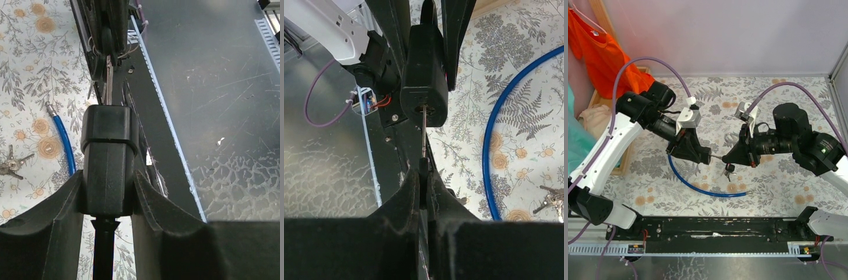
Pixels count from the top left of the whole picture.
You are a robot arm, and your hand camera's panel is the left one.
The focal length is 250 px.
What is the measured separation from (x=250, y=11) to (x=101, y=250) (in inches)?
30.51

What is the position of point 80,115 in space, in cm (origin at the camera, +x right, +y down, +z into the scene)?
(-11.2, -4.6, 46.1)

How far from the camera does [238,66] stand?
0.624 m

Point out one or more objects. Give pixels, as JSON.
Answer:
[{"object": "glossy blue cable", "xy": [63, 140]}]

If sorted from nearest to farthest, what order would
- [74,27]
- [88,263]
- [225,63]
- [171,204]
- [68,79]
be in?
1. [171,204]
2. [88,263]
3. [68,79]
4. [74,27]
5. [225,63]

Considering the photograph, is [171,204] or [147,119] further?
[147,119]

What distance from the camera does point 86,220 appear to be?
411mm

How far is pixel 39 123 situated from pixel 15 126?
0.041 m

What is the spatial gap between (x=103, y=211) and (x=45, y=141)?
0.361m

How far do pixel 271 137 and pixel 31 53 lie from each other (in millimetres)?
539

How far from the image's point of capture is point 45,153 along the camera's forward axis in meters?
0.420

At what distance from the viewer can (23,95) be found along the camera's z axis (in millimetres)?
437

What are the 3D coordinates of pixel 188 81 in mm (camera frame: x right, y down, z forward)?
(104, -126, 562)

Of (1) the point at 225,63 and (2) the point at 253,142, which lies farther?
(1) the point at 225,63

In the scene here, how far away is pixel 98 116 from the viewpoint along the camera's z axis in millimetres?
109

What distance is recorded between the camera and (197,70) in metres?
0.581

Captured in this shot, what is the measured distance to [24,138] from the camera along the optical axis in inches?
16.36

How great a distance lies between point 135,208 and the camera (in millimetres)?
110
